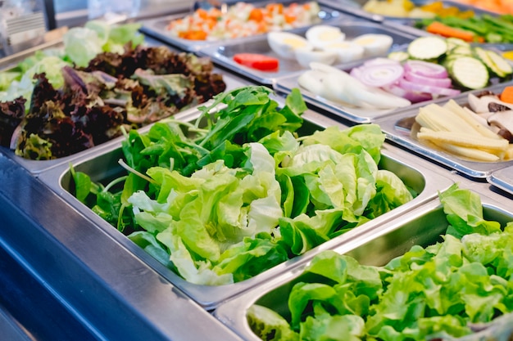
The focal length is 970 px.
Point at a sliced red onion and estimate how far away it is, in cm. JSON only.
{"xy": [427, 88], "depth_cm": 103.9}
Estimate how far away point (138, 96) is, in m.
0.993
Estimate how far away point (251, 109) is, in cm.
85.5
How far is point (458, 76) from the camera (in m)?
1.071
